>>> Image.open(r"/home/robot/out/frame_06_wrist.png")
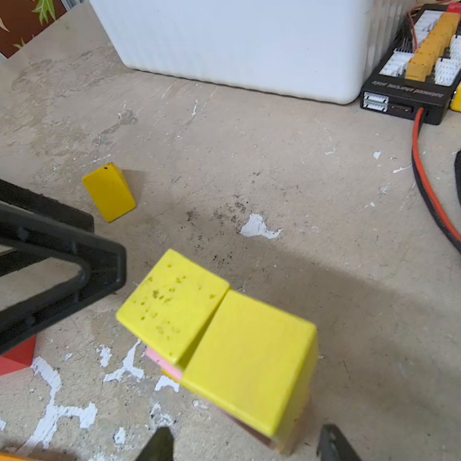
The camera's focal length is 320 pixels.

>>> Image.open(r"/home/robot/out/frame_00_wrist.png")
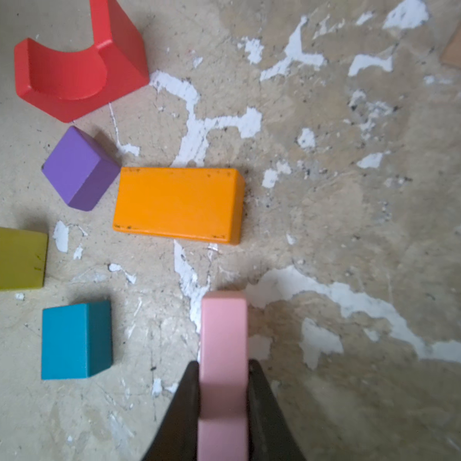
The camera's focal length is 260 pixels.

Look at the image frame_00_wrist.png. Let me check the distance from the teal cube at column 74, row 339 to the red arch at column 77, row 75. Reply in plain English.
Straight-line distance, the teal cube at column 74, row 339 to the red arch at column 77, row 75: 12.9 centimeters.
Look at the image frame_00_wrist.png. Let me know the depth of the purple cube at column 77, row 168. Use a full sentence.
The camera is separated from the purple cube at column 77, row 168 by 13.1 centimeters.
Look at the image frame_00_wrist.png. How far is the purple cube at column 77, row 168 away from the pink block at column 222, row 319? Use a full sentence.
The real-world distance between the purple cube at column 77, row 168 and the pink block at column 222, row 319 is approximately 10.4 centimeters.
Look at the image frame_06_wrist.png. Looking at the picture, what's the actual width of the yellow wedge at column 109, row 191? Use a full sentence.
The real width of the yellow wedge at column 109, row 191 is roughly 3.1 centimeters.
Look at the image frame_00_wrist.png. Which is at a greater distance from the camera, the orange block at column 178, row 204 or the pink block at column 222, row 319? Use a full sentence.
Between the orange block at column 178, row 204 and the pink block at column 222, row 319, the greater distance from the camera belongs to the orange block.
